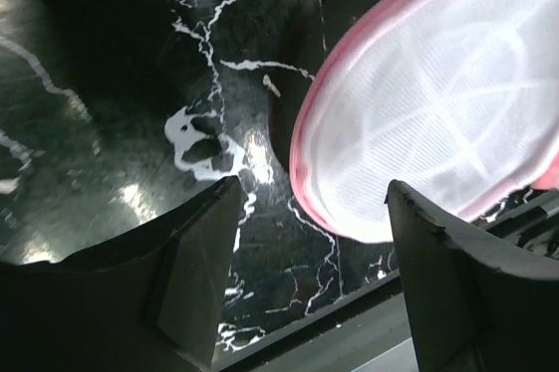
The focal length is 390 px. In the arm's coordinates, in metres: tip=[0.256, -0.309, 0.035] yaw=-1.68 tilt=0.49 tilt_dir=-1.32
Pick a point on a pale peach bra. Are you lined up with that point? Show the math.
Pale peach bra: at (483, 84)
Spot straight below the gripper: (306, 173)
Gap right in the image ≈ 0.096 m
Gap up in the image ≈ 0.012 m
Image right, in the arm's axes = (cos(yaw), sin(yaw)) = (cos(-1.68), sin(-1.68)) = (-0.109, -0.994)
Image up, in the arm's axes = (-sin(yaw), cos(yaw)) = (0.994, -0.109)
Move = gap right × image right + gap up × image up = 0.096 × (-0.109, -0.994) + 0.012 × (0.994, -0.109) = (0.001, -0.097) m
Target = tip + move = (0.256, -0.309) + (0.001, -0.097) = (0.257, -0.406) m
Distance to move = √(0.001² + (-0.097)²) = 0.097 m
Lined up (within 0.02 m)? 0.097 ≥ 0.02, so no
